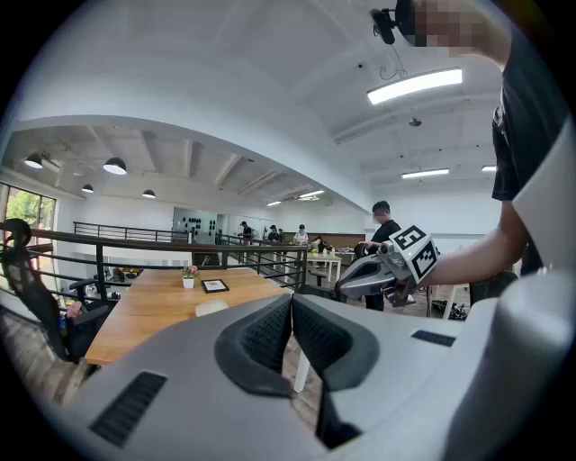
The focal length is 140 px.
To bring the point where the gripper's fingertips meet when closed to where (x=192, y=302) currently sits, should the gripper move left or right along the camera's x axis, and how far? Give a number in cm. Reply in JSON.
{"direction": "left", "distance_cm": 50.1}

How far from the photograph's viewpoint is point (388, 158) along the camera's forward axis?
307.6cm

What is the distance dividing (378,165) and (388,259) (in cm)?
456.4

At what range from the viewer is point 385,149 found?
280.2 cm

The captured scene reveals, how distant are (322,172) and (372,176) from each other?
2.847 m

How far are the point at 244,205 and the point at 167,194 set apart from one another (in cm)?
353.3

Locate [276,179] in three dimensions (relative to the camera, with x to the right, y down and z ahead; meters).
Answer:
(-0.446, -1.962, 5.190)

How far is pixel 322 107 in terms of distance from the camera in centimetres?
208.2

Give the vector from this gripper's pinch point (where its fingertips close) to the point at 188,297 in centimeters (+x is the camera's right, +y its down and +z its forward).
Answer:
(-55.4, 32.4, 49.2)

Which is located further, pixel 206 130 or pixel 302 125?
pixel 302 125

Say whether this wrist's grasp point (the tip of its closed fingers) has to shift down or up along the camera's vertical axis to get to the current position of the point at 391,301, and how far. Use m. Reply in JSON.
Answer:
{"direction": "down", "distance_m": 0.096}

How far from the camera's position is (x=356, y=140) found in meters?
2.754

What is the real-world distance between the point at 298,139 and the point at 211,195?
5.320 metres

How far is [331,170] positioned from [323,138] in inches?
28.61

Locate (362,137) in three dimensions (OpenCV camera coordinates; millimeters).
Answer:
(1744, -2161, 2605)

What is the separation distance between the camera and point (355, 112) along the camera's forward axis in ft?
6.635

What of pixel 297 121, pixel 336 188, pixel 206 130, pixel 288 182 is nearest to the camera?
pixel 206 130

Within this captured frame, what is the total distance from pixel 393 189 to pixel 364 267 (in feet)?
17.338

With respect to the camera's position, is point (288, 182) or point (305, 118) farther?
point (288, 182)

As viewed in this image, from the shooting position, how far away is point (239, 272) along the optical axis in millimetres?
1236

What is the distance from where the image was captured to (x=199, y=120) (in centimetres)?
105.9

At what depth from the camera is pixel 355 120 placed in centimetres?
221.8

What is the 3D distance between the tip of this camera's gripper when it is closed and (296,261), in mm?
2179

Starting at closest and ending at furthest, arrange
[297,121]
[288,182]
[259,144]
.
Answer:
[259,144] → [297,121] → [288,182]

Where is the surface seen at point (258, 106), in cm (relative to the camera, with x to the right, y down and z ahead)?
(-41.9, -175.8, 153.6)

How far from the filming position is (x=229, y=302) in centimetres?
66.1

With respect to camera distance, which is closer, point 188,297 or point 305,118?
point 188,297
